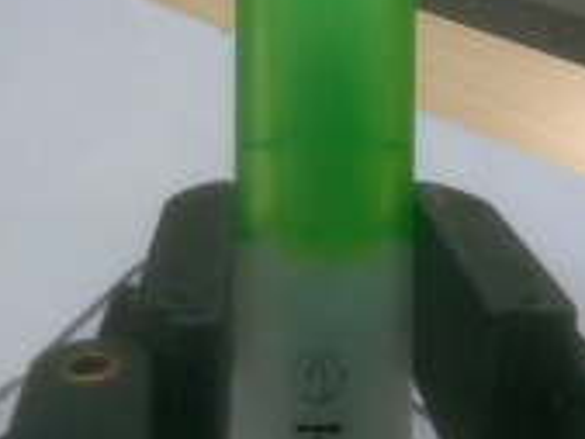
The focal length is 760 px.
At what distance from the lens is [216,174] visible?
307 mm

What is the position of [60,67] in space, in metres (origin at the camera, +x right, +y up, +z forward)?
(-0.112, 0.074, 0.356)

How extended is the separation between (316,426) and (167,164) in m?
0.24

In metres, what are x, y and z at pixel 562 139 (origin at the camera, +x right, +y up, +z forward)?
(0.123, 0.037, 0.350)

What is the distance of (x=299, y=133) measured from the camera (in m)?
0.08

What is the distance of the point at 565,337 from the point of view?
0.236 ft

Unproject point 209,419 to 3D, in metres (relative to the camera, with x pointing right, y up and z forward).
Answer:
(-0.008, -0.018, 0.069)

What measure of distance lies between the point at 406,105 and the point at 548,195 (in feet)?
0.76

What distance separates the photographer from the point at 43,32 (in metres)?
0.38

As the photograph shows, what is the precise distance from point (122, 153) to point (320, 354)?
0.809 feet

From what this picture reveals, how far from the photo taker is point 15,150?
31.9cm

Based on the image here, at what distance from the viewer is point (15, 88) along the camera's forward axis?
34.7 centimetres

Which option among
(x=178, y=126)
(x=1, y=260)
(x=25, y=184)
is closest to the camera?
(x=1, y=260)

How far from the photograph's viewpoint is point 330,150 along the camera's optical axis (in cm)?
8.0

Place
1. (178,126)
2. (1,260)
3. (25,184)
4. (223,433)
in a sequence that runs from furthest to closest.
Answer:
(178,126)
(25,184)
(1,260)
(223,433)

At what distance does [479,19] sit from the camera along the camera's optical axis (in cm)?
158.9

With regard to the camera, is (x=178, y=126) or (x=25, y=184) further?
(x=178, y=126)

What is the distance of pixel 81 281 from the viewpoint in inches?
10.69

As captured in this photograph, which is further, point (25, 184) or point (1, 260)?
point (25, 184)

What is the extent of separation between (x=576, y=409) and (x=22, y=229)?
25.8 centimetres

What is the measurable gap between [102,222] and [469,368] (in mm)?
233

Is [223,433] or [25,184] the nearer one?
[223,433]

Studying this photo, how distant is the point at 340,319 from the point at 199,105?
26.4 cm
